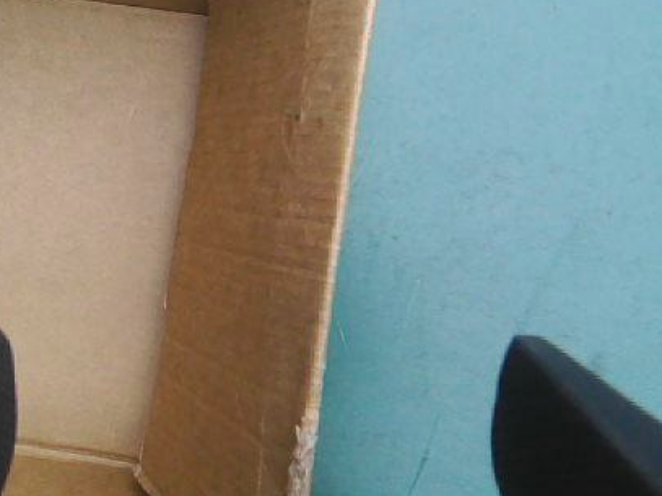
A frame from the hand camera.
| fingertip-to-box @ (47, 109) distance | 21.3 centimeters. |
